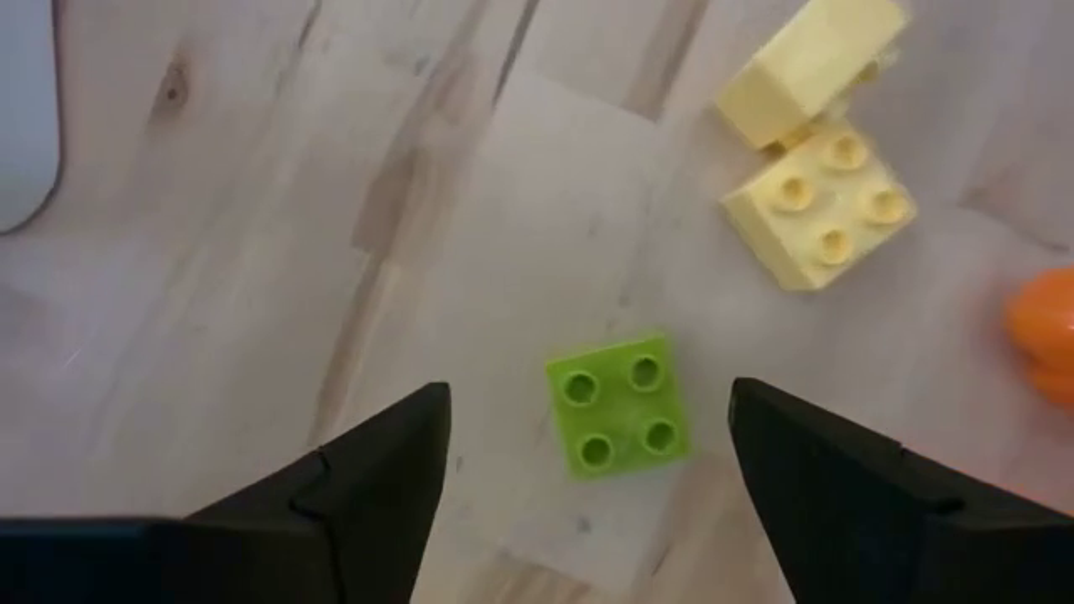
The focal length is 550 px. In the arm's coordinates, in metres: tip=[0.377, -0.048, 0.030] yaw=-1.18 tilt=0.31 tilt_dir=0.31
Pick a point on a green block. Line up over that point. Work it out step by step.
Green block: at (620, 405)
Spot straight below the gripper: (582, 383)
Offset right in the image ~ 0.009 m
Offset up in the image ~ -0.006 m
Image right, in the arm's axes = (cos(yaw), sin(yaw)) = (cos(-1.18), sin(-1.18)) = (0.381, -0.925)
Image up, in the arm's axes = (-sin(yaw), cos(yaw)) = (0.925, 0.381)
Move = offset right * image right + offset up * image up = 0.009 * (0.381, -0.925) + (-0.006) * (0.925, 0.381) = (-0.002, -0.011) m
New position = tip + move = (0.377, -0.048) + (-0.002, -0.011) = (0.375, -0.059) m
Length of the move = sqrt((-0.002)**2 + (-0.011)**2) = 0.011 m
Lined up before moving (within 0.02 m)? 0.011 < 0.02, so yes
